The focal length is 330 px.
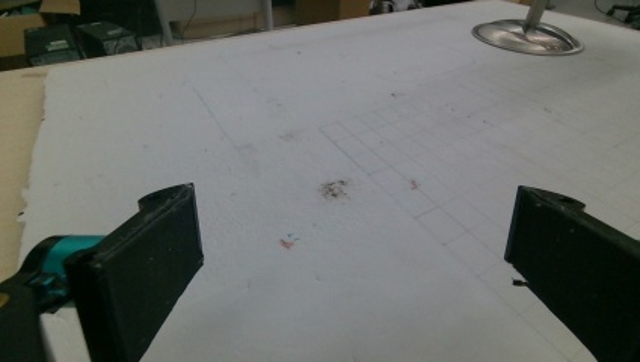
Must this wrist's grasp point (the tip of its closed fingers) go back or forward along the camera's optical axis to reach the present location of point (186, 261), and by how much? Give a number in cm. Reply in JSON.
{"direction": "back", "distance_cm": 3.1}

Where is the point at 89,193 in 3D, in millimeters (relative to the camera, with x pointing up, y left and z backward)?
(-9, 153, -217)

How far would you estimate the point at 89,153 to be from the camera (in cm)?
25.1

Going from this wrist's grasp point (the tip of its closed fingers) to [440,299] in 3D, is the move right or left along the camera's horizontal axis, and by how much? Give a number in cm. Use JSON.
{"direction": "right", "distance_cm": 5.0}

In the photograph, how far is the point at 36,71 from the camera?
0.39 meters

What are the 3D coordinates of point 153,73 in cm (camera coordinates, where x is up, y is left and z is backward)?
(12.2, 18.8, -36.7)

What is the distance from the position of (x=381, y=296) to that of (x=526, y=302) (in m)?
0.07

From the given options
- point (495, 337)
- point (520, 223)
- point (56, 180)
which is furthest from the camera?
point (56, 180)

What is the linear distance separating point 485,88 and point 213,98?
0.28 m

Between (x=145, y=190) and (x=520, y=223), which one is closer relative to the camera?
(x=520, y=223)

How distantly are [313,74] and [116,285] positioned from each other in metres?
0.34

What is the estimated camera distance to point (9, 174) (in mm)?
234

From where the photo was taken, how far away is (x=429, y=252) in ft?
0.61

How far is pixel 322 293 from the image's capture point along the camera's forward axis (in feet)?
0.54

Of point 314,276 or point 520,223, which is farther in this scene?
point 314,276

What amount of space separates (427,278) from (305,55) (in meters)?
0.33

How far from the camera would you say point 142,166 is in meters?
0.24

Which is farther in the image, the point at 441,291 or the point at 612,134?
the point at 612,134

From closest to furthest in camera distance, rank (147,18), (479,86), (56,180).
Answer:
(56,180), (479,86), (147,18)

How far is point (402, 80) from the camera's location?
14.21 inches

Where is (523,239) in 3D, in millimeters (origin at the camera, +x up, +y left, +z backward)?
(-16, -57, -91)

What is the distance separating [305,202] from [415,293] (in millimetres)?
87

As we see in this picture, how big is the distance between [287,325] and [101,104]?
0.935 feet

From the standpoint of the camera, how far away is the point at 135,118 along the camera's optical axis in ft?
0.95

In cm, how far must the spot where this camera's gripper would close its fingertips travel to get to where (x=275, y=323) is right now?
7.7

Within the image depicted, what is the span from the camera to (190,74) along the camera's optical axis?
0.37 metres

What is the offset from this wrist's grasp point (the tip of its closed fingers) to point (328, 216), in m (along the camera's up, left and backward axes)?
(-0.015, 0.005, -0.091)
